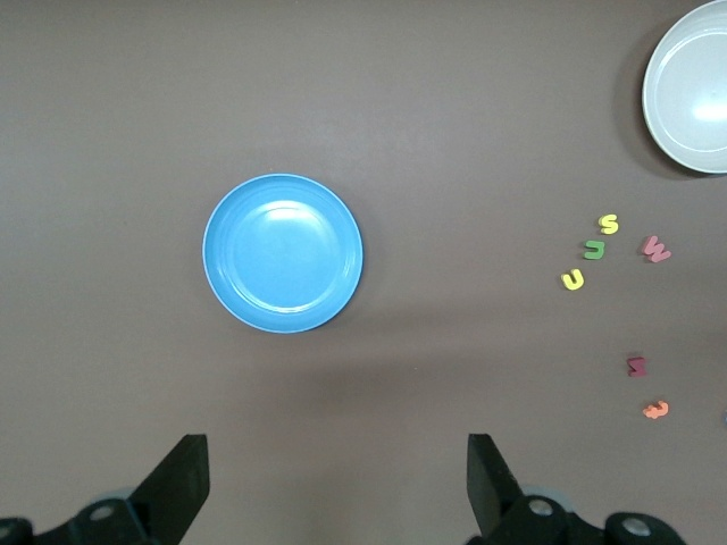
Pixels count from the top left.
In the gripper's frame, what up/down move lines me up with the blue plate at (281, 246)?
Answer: Up 6.6 cm.
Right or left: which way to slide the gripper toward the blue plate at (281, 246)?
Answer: Left.
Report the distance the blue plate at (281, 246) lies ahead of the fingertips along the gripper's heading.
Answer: Approx. 40.3 cm.
